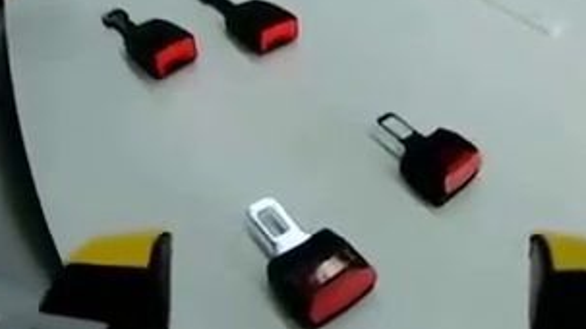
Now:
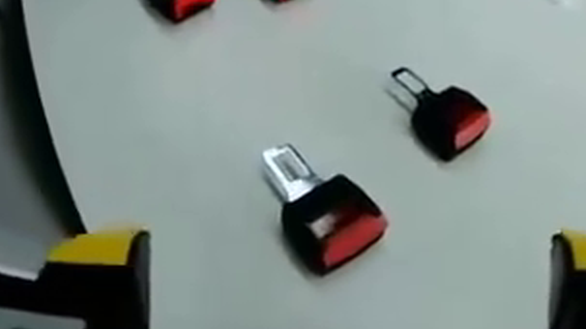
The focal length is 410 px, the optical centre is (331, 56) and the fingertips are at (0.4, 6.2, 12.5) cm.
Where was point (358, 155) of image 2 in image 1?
[345, 207]
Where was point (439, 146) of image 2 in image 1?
[429, 191]
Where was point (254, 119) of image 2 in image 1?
[238, 173]
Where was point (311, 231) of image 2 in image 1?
[297, 287]
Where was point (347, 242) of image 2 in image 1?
[335, 297]
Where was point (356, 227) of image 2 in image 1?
[344, 281]
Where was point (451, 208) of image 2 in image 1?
[443, 254]
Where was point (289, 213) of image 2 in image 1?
[275, 269]
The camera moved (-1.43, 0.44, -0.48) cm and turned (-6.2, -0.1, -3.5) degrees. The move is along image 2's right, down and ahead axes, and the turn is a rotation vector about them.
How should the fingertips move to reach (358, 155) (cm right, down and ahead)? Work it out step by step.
Same point in image 1: (345, 207)
Lens distortion: small
With the camera's turn undone = (345, 207) rotated by (6.2, 0.1, 3.5) degrees = (338, 159)
Disparity in x = 338 - 358 = -20 px
Pixels from centre = 338 - 331 = 7 px
Depth = (focal length * move right - pixels from centre * move ahead) / disparity = (410 * (-1.43) - 7 * (-0.48)) / (-20) = (-586.3 - (-3.36)) / (-20) = -582.94 / (-20) = 29.1 cm
Right of the camera ≈ 2.0 cm
Down from the camera ≈ 7.2 cm
Offset = (right, down, depth) - fingertips = (2.0, 7.2, 29.1) - (0.4, 6.2, 12.5) = (1.6, 1.0, 16.6) cm
Is that point where the fingertips would close? no
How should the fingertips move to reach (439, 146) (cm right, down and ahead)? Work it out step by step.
Same point in image 1: (429, 191)
Lens distortion: small
With the camera's turn undone = (429, 191) rotated by (6.2, 0.1, 3.5) degrees = (420, 149)
Disparity in x = 420 - 439 = -19 px
Pixels from centre = 420 - 331 = 89 px
Depth = (focal length * move right - pixels from centre * move ahead) / disparity = (410 * (-1.43) - 89 * (-0.48)) / (-19) = (-586.3 - (-42.72)) / (-19) = -543.58 / (-19) = 28.6 cm
Right of the camera ≈ 7.9 cm
Down from the camera ≈ 6.5 cm
Offset = (right, down, depth) - fingertips = (7.9, 6.5, 28.6) - (0.4, 6.2, 12.5) = (7.5, 0.3, 16.1) cm
Is that point where the fingertips would close? no
